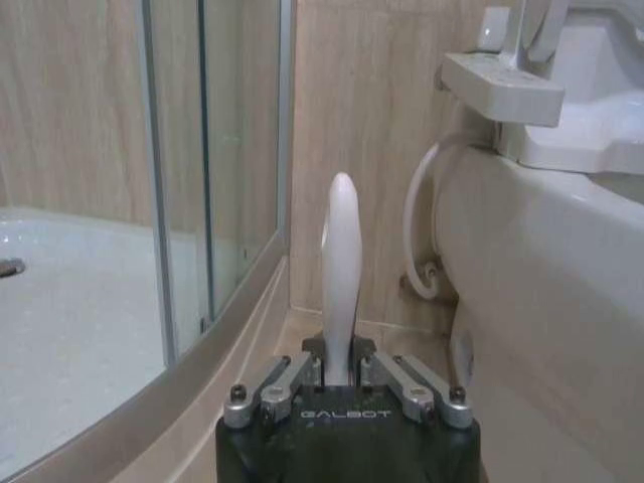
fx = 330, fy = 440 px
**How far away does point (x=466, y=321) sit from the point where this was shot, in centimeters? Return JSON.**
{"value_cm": 73.6}

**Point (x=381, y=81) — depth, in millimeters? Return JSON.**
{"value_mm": 778}

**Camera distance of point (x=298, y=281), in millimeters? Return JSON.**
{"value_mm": 909}

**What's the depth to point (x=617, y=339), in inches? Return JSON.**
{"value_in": 10.7}

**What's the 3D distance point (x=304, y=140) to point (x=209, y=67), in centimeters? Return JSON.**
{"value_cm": 37.4}

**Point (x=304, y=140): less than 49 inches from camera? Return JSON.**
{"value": true}

